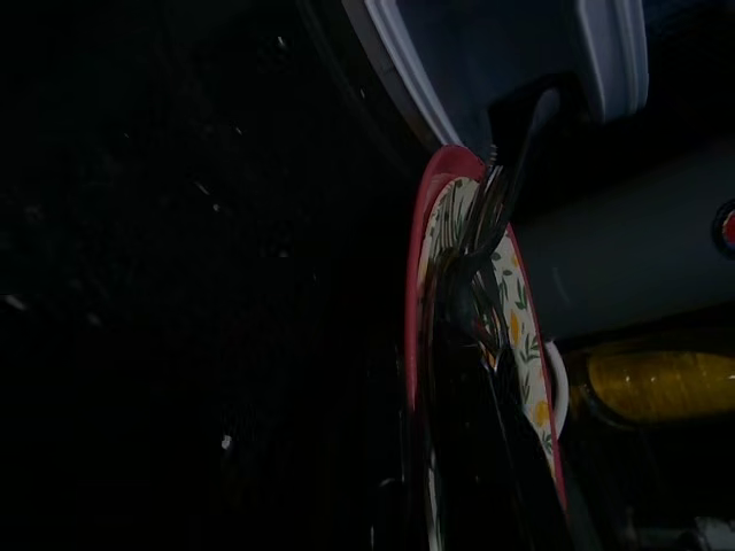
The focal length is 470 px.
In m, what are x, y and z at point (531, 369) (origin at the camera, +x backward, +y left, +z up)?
(-0.259, -0.088, -0.052)

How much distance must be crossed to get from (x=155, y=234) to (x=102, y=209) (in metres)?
0.012

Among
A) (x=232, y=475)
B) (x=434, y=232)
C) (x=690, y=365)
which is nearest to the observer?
(x=232, y=475)

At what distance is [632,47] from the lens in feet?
0.773

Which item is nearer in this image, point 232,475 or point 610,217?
point 232,475

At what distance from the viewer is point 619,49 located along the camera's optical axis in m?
0.237

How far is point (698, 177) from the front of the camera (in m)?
0.338

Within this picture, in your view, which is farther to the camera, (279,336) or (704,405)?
(704,405)

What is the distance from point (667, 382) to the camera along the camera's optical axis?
0.447 m

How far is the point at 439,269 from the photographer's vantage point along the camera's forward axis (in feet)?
0.438

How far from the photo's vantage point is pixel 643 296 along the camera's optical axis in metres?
0.362

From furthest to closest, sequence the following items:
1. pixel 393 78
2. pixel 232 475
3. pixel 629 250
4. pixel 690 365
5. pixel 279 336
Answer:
pixel 690 365 > pixel 629 250 > pixel 393 78 > pixel 279 336 > pixel 232 475

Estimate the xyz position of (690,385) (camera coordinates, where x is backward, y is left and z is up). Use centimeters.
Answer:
(-44.0, -30.2, -10.4)

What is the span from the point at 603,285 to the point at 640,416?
0.611 ft

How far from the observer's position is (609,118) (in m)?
0.279

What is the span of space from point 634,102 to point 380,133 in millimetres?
156

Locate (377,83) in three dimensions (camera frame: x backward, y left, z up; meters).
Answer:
(-0.251, -0.002, 0.104)

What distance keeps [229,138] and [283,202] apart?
2.4 centimetres

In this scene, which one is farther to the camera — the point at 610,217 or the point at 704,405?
the point at 704,405

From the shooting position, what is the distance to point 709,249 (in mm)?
330

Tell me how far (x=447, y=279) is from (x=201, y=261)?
0.221 ft

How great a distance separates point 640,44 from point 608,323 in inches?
8.99

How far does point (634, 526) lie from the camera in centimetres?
53.9
